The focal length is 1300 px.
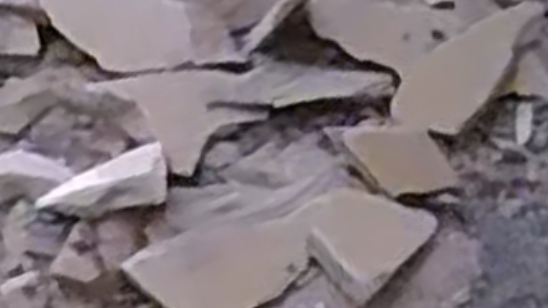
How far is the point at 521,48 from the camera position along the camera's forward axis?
0.773 metres

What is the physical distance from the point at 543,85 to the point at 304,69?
5.47 inches

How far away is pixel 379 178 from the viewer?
2.343 ft

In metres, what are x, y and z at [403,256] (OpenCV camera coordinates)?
(0.066, 0.053, 0.677)

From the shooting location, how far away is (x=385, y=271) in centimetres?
67.2

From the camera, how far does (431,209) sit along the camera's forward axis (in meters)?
0.700

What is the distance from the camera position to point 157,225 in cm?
69.7

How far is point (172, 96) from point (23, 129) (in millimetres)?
91

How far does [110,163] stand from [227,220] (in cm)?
8.2

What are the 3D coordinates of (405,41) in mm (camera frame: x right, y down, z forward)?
(78, -67, 780)

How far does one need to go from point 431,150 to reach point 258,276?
0.126 meters

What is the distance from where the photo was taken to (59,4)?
83.7 centimetres

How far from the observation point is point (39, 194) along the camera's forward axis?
28.95 inches

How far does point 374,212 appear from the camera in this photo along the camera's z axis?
2.287ft

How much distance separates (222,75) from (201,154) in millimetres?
65

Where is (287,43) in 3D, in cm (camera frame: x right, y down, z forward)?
(0.8, -6.8, 79.5)

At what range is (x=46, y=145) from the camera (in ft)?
2.502
